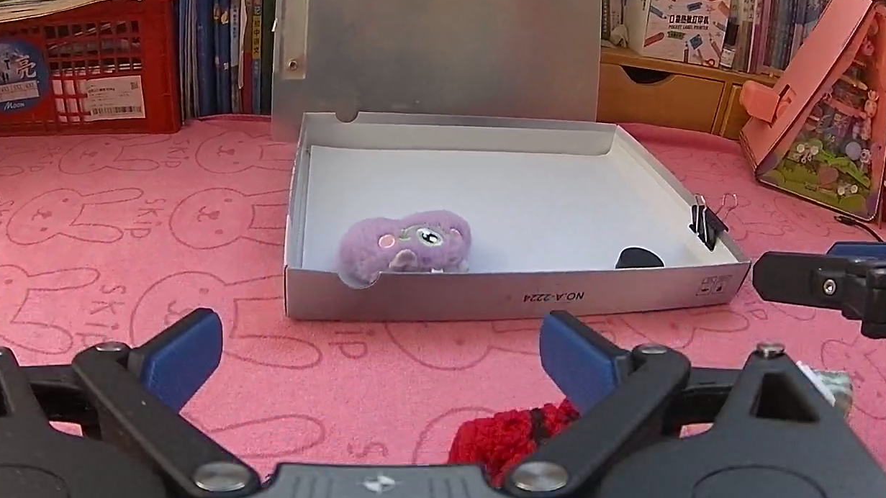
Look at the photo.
Q1. If a laser pointer's dot moved from the black binder clip to the purple plush on a screen displaying this picture, would it travel left or right? Answer in JSON.
A1. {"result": "left"}

Q2. Tapping the black binder clip on its right edge sends it which way, away from the centre or toward the centre of the image? Answer in JSON.
A2. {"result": "toward the centre"}

Q3. With pixel columns counted from the left edge, is the centre column minus the red crate at pixel (31, 70)'s column negative or positive? Answer in JSON.
A3. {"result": "positive"}

